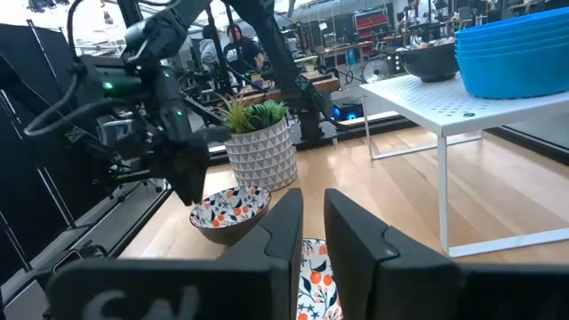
Does the TCP fall short of the floral mini bowl at column 318, row 307 after 6 cm along its heading?
Yes

Which side would I find the small white perforated stand at column 437, row 105 on relative to my fingers, left or right?
Right

In which direction and by how much should the end effector translate sideways to align with the small patterned bowl at column 226, row 214?
Left 11 cm

